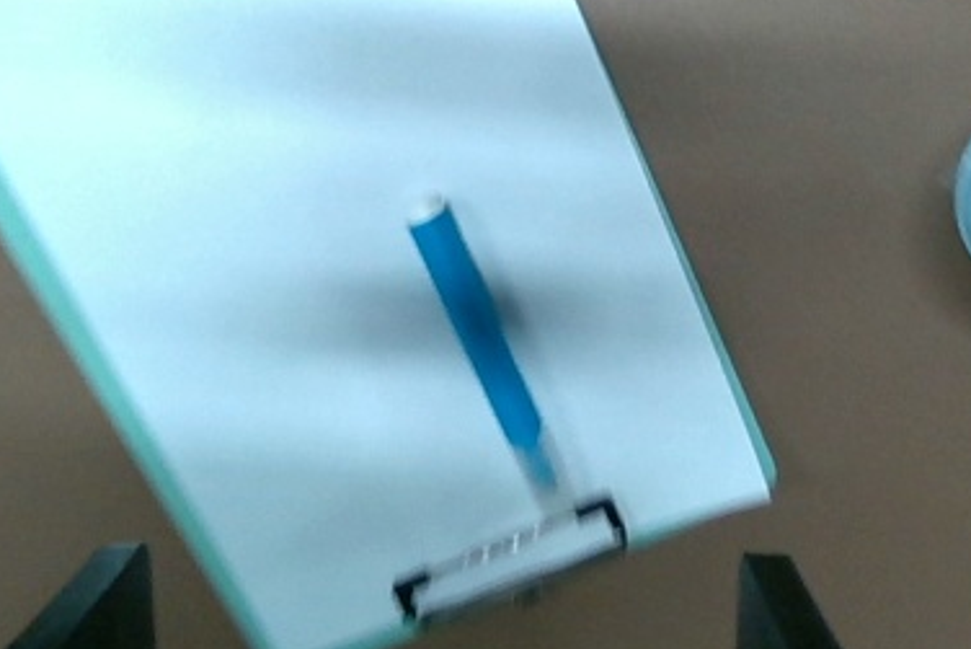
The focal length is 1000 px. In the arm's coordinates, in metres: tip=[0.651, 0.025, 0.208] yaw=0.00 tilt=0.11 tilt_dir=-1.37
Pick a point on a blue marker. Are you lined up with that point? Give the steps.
Blue marker: pixel (437, 234)
Spot straight below the gripper: (472, 256)
Offset right in the picture ≈ -0.012 m
Offset up in the picture ≈ 0.009 m
Picture right, in the arm's axes = (cos(yaw), sin(yaw)) = (cos(0.00), sin(0.00)) = (1.000, 0.000)
Picture up, in the arm's axes = (-sin(yaw), cos(yaw)) = (0.000, 1.000)
Move = offset right * picture right + offset up * picture up = -0.012 * (1.000, 0.000) + 0.009 * (0.000, 1.000) = (-0.012, 0.009) m
Target = tip + move = (0.651, 0.025) + (-0.012, 0.009) = (0.639, 0.034) m
Length of the move = sqrt((-0.012)^2 + 0.009^2) = 0.015 m
Lined up (within 0.02 m)? 0.015 < 0.02, so yes
